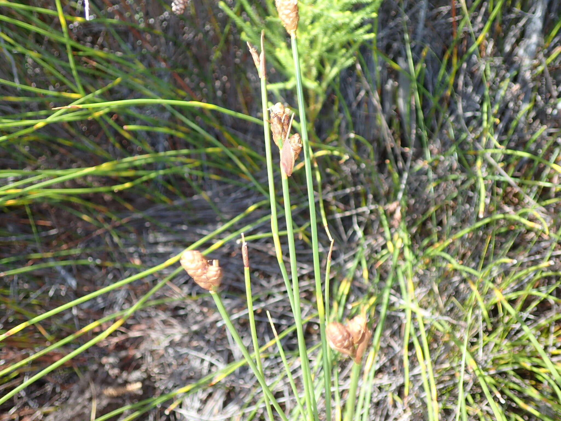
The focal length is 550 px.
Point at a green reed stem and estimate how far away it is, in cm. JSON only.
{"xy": [272, 193], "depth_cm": 26.5}
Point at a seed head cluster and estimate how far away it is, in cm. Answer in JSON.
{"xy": [349, 336], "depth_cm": 22.6}
